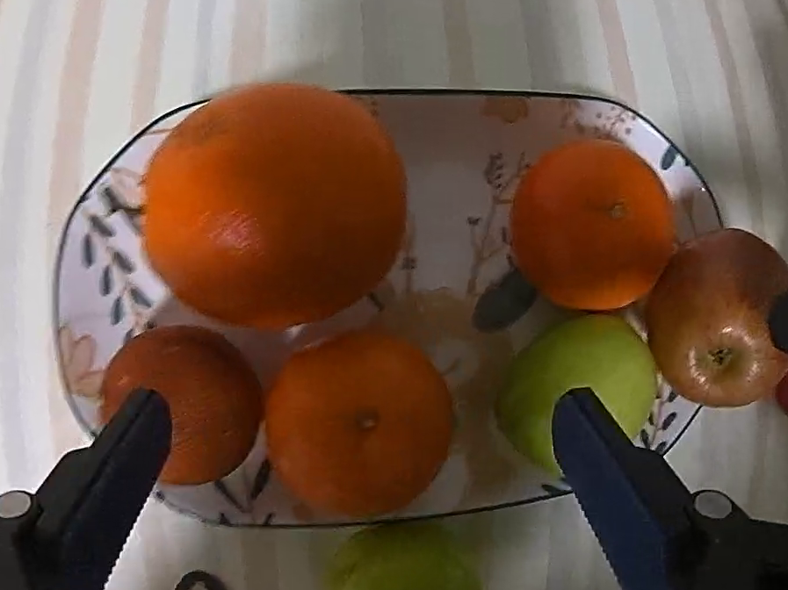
Where in the image do you see an apple, and how far from the camera (in centimetres)? -> (712,315), 14.5 cm
Locate a plate and estimate the distance from the camera (centimetres). -> (92,227), 18.2 cm
Quick one: depth of the mandarin near (360,422)? -> 15.0 cm
I need the width of the big orange near (274,205). -> 7.6 cm
